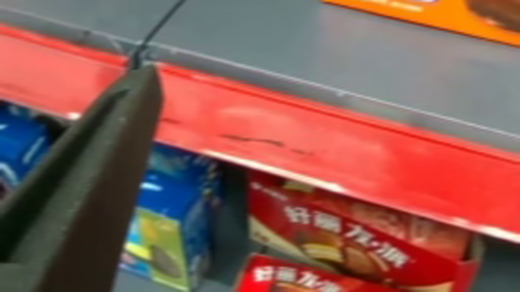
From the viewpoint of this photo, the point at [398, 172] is 28.2 centimetres away.
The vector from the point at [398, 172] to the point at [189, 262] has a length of 40.0 centimetres.
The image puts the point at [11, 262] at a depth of 8.8 centimetres.
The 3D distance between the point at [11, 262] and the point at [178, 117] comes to 22.5 centimetres.
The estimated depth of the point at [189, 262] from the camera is 64.3 centimetres.
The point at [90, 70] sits 31.4 centimetres from the camera.
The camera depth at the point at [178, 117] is 31.1 centimetres.
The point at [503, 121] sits 27.2 centimetres from the camera.
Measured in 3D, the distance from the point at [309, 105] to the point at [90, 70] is 11.4 centimetres.
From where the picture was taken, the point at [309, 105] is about 28.4 centimetres away.
